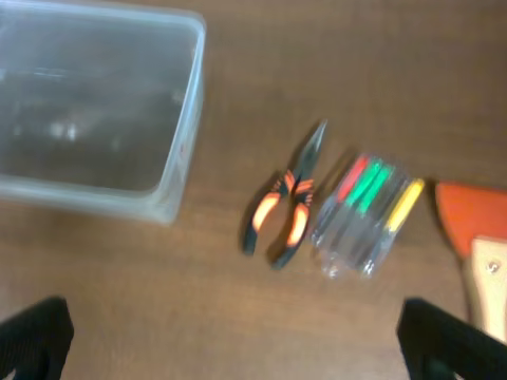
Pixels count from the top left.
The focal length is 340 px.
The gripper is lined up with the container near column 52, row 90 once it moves 21.8cm to the left and 1.0cm up.
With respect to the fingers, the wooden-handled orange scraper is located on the right.
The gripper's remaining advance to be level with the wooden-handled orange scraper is 21.6cm.
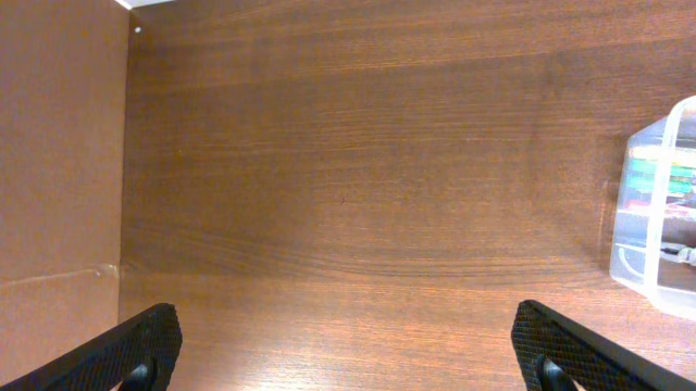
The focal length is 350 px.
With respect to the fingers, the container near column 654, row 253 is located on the right.
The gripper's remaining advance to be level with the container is 17.3cm.
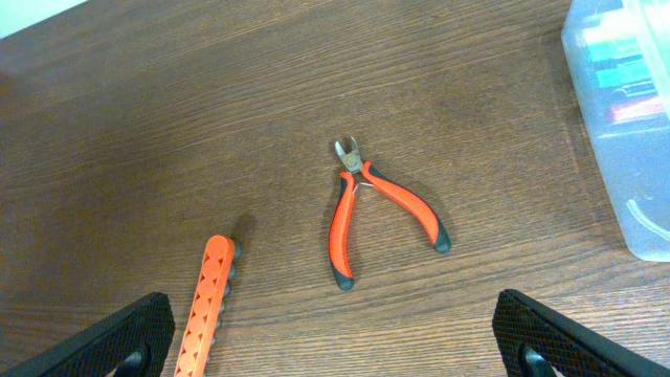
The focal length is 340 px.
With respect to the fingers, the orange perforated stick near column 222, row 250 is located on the left.
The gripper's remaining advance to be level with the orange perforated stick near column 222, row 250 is 13.5cm.
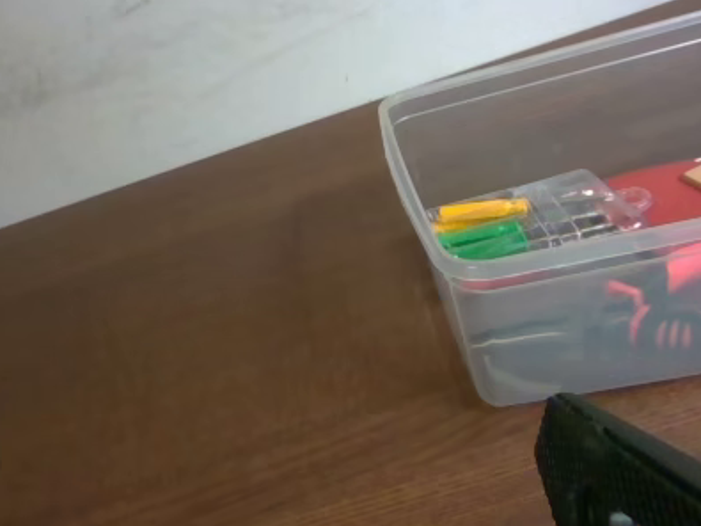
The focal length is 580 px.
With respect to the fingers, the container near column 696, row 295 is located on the right.
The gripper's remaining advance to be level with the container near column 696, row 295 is 11.4cm.
